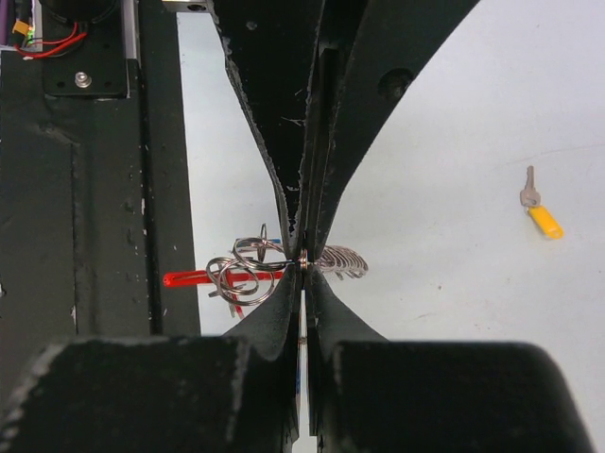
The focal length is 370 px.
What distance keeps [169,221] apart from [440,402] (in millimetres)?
348

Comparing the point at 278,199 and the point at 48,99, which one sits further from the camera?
the point at 48,99

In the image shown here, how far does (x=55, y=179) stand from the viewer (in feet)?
1.079

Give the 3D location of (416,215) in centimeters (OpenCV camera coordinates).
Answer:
(11.8, -1.4, 39.9)

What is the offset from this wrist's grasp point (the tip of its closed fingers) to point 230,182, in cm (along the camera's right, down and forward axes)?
(-7.4, -6.2, 21.5)

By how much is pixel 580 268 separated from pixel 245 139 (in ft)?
1.361

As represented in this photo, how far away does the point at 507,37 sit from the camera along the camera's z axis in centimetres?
46.6

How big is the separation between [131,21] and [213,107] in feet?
0.389

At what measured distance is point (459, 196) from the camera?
1.358ft

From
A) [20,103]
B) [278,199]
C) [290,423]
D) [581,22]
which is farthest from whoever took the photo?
[581,22]

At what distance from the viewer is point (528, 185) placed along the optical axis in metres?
0.435

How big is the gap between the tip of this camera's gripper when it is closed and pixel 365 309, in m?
0.238

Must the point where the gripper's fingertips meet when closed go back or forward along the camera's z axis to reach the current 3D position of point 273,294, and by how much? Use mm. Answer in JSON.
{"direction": "back", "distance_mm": 42}

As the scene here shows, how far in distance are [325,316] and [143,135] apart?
1.083ft

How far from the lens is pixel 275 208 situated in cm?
36.9

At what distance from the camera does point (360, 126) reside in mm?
94

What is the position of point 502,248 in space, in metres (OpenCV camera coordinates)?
(0.221, 0.023, 0.415)

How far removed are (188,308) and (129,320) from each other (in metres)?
0.050

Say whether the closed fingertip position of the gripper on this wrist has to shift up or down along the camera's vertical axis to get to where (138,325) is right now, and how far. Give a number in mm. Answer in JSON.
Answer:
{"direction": "down", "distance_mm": 69}

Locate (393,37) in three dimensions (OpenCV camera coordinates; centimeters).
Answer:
(1.7, -3.8, 7.3)

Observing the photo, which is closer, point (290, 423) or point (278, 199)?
point (290, 423)

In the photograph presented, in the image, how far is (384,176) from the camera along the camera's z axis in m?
0.399

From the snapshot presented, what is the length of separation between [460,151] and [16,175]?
448 millimetres

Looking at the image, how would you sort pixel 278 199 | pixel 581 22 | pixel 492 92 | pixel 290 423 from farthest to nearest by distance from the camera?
1. pixel 581 22
2. pixel 492 92
3. pixel 278 199
4. pixel 290 423

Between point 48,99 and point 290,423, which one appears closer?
point 290,423

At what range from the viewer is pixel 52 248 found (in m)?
0.320

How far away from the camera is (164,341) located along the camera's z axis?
3.5 centimetres
